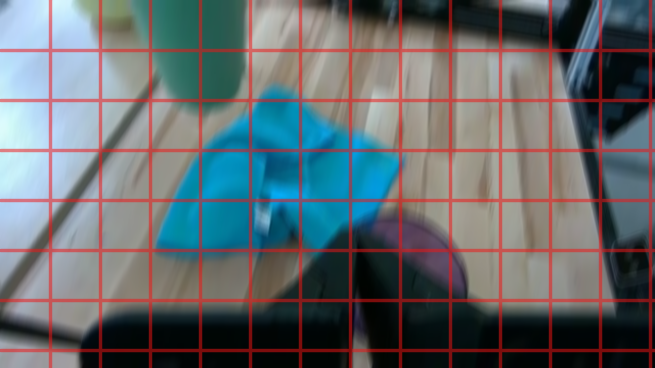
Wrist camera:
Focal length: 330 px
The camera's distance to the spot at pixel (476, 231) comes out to 41 centimetres.
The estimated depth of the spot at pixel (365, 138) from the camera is 46 centimetres.
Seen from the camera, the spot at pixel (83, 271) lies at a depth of 36 centimetres.
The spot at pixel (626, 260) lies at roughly 37 centimetres from the camera.
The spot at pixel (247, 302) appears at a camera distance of 35 centimetres.
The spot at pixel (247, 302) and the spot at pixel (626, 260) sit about 43 centimetres from each other.
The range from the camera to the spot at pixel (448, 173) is 45 centimetres.
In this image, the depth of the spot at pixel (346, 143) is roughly 45 centimetres.
